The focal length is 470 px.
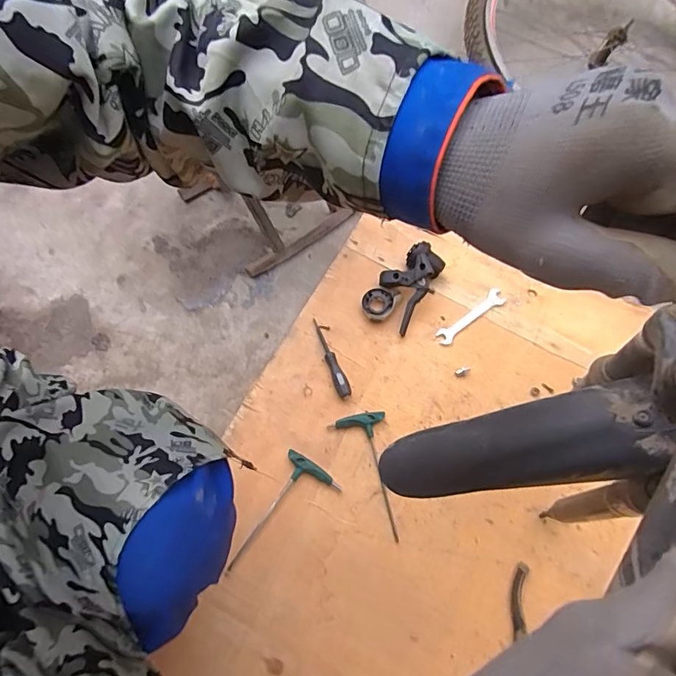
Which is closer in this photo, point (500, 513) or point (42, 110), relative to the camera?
point (42, 110)

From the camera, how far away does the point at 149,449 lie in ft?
1.224

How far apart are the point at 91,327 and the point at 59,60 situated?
0.609m

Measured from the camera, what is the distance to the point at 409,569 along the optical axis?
62.7 cm

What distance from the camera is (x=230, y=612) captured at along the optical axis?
1.977 feet

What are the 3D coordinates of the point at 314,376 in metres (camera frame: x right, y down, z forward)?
(-0.038, 0.063, 0.745)

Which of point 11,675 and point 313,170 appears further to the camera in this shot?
point 11,675

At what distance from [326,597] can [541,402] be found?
15.77 inches

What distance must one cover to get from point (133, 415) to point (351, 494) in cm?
35.9

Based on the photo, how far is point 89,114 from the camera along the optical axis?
27.1 cm

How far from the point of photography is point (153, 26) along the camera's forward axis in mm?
269

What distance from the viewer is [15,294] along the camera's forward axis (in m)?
0.789

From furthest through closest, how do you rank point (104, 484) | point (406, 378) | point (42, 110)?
point (406, 378) > point (104, 484) > point (42, 110)

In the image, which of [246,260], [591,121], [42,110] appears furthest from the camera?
[246,260]

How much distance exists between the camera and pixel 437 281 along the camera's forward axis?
0.833 metres

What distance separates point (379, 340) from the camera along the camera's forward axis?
782mm

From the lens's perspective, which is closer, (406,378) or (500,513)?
(500,513)

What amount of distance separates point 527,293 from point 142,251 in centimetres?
69.5

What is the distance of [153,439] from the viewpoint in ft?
1.268

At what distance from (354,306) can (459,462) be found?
41.6 centimetres

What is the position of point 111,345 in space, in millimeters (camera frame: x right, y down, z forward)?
(-374, 14, 764)

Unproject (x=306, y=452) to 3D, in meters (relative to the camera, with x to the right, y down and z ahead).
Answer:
(-0.047, 0.173, 0.695)

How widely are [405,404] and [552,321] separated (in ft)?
1.022
